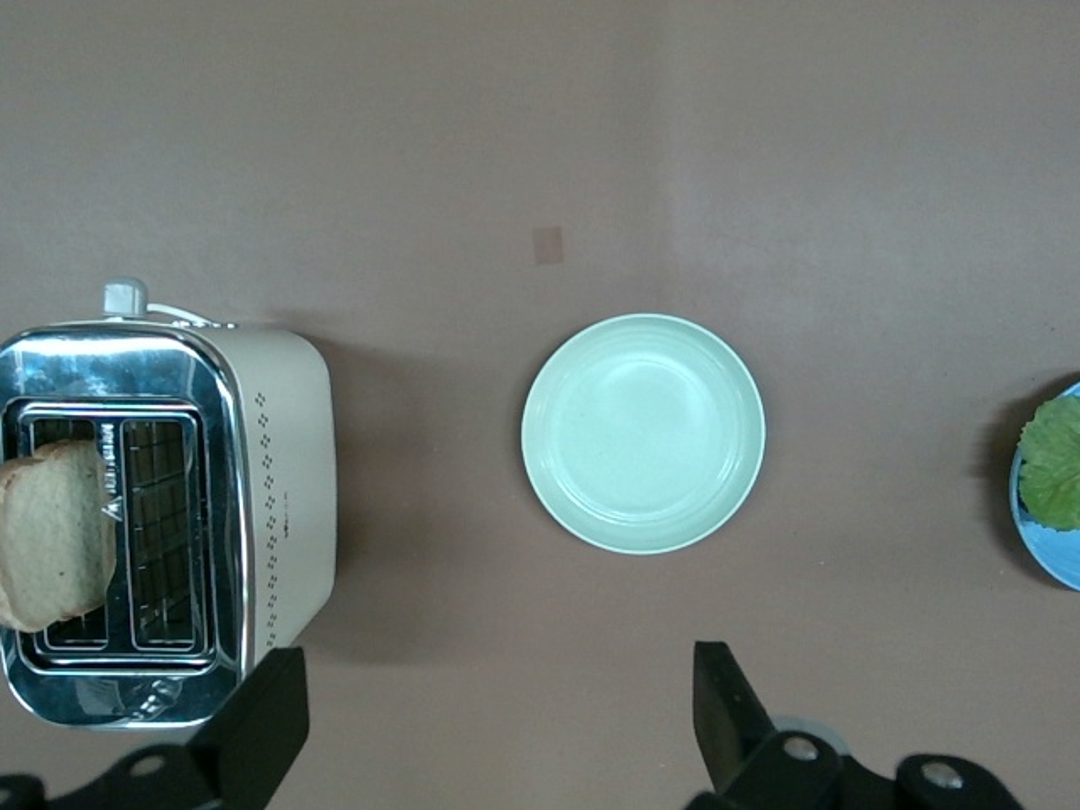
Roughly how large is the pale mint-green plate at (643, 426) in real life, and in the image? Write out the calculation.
Real span ≈ 19.9 cm
Edges: (522, 434), (765, 434)
Span in the image = 765 − 522 = 243 px
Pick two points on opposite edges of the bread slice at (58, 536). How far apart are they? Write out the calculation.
Real span ≈ 10.2 cm
Edges: (58, 442), (58, 620)
Span in the image = 620 − 442 = 178 px
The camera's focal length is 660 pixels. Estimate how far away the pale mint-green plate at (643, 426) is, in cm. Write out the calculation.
Distance = focal length × real span / span in the image = 660 × 19.9 / 243 = 54.0 cm
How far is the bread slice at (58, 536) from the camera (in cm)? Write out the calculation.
Distance = focal length × real span / span in the image = 660 × 10.2 / 178 = 37.8 cm
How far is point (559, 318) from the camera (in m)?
0.549
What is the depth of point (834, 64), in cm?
52.7
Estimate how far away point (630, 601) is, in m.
0.574
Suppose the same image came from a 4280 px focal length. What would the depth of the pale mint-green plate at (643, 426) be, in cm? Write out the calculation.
Distance = focal length × real span / span in the image = 4280 × 19.9 / 243 = 350.5 cm
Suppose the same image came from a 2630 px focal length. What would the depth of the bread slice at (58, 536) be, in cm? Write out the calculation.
Distance = focal length × real span / span in the image = 2630 × 10.2 / 178 = 150.7 cm
